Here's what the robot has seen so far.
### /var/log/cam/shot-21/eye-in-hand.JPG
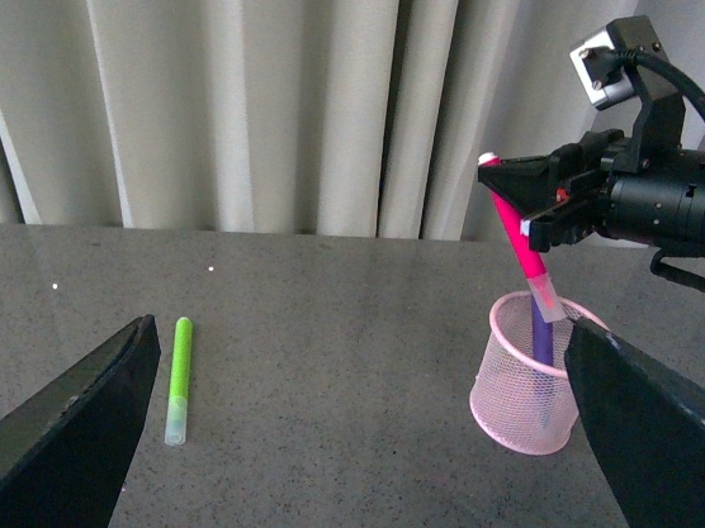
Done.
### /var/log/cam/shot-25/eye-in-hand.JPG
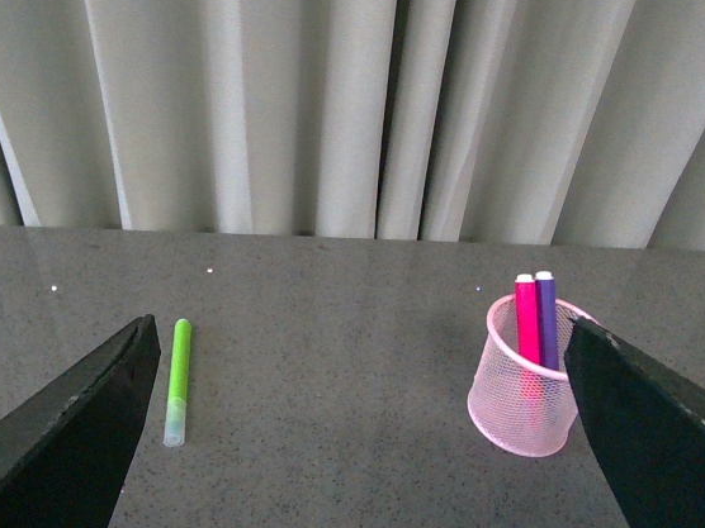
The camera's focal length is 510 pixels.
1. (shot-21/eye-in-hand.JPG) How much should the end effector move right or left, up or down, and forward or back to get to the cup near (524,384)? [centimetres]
14.4 right / 20.6 down / 18.0 forward
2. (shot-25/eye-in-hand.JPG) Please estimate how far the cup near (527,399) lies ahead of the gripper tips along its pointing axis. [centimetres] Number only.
17.9
